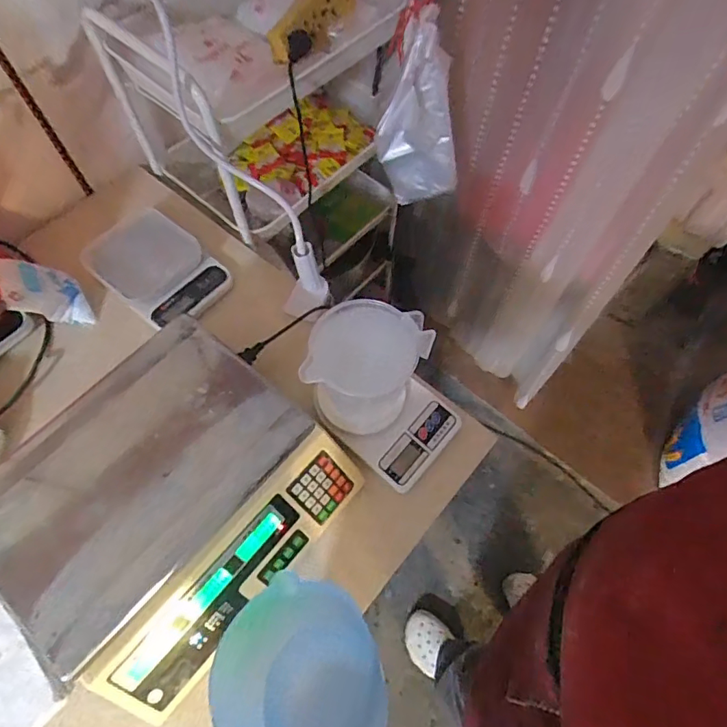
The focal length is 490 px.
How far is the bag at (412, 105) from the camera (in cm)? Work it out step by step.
Edge pixels: (422, 8), (432, 198)
Real size ~ 35.7 cm
Apparent size = sqrt((432 - 422)**2 + (198 - 8)**2) = 190 px
Depth = focal length * real size / apparent size = 490 * 35.7 / 190 = 92.1 cm
